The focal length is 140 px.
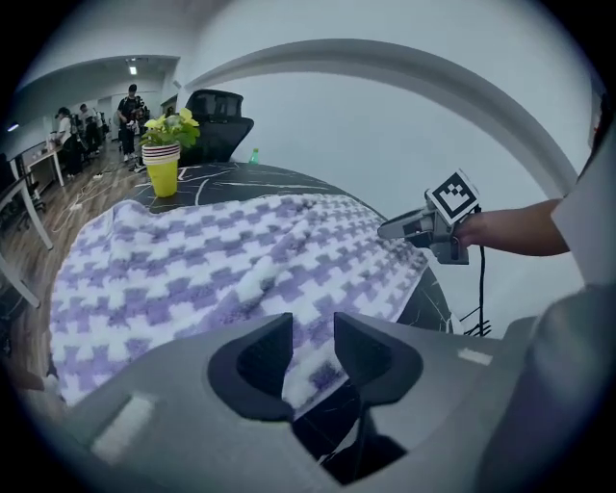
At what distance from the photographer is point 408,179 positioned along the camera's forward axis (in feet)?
2.078

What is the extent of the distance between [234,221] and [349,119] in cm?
86.8

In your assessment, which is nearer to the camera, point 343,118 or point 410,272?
point 410,272

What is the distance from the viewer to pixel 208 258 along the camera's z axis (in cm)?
15.5

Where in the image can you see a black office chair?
[218, 112]

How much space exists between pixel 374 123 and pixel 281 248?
0.845 m

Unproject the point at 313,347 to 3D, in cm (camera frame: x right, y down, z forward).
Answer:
(0.3, 10.1, 12.2)

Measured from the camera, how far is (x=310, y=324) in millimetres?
140

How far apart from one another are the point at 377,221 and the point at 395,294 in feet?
0.840

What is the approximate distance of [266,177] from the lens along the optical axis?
1.441 ft

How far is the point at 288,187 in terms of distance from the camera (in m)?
0.427

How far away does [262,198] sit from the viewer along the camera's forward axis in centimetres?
28.7

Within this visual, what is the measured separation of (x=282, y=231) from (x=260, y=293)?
117 mm

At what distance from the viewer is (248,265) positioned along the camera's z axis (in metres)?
0.170

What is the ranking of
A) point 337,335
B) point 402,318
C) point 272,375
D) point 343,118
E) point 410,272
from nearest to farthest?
point 272,375, point 337,335, point 402,318, point 410,272, point 343,118

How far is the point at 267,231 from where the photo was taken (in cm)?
22.6

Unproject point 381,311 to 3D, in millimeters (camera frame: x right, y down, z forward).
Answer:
(98, 96, 178)

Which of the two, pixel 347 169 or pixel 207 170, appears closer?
pixel 207 170
